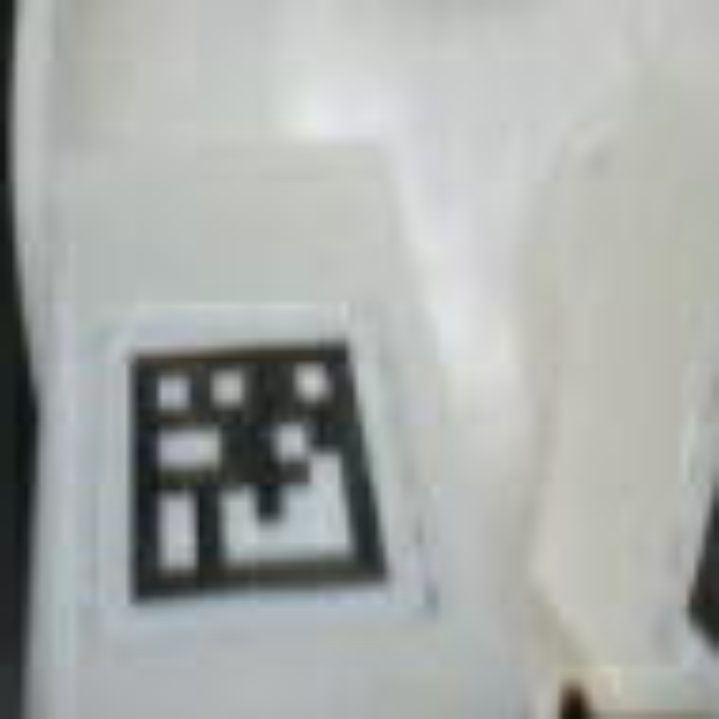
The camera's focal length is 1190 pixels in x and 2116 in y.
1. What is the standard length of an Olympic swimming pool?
50 metres
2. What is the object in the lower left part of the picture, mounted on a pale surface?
A square fiducial marker
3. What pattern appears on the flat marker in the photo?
Black and white squares and blocks
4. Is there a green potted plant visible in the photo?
No, there is no green potted plant visible.
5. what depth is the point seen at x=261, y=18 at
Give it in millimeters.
Along the camera's viewing axis, the point seen at x=261, y=18 is 146 mm out.
